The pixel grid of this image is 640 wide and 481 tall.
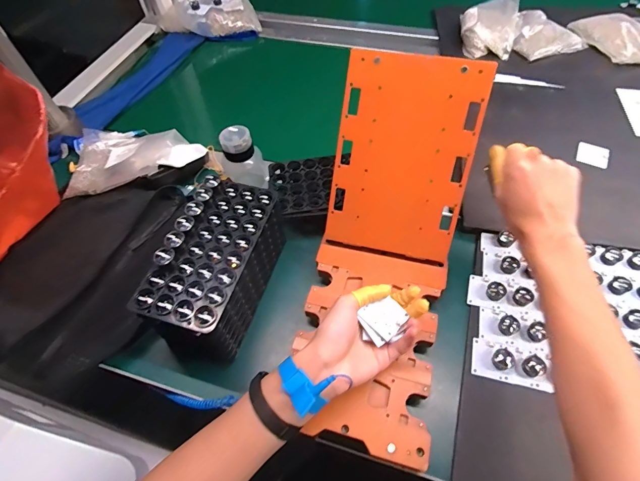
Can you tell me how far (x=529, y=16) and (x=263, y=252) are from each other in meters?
0.849

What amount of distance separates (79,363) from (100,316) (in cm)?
6.3

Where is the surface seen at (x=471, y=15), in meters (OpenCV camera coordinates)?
(0.328, -0.486, 0.778)

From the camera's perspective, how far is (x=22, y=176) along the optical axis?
496 millimetres

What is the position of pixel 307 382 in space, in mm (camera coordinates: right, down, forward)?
(-12, 130, 330)

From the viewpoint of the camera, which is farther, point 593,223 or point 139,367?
point 593,223

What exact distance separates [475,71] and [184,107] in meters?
0.726

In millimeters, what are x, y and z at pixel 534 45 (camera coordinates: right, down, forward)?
(454, -413, 761)

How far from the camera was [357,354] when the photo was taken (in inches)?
14.31

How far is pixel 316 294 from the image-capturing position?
45.5 centimetres

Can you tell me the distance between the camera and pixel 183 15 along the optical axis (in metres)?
0.897

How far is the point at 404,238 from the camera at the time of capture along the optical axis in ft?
1.519

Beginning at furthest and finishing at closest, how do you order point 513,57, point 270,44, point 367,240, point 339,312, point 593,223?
point 270,44, point 513,57, point 593,223, point 367,240, point 339,312

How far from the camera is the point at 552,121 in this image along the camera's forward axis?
63.0cm

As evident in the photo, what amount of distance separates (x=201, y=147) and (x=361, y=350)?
464mm

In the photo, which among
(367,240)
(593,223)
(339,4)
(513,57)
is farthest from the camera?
(339,4)

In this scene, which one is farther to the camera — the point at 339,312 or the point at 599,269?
the point at 599,269

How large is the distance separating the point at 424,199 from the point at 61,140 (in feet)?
2.106

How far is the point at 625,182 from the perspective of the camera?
1.838 ft

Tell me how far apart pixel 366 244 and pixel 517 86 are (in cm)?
48.6

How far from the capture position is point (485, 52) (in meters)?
0.769

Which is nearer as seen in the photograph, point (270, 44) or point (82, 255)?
point (82, 255)

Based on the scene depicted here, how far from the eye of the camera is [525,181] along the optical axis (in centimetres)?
37.6
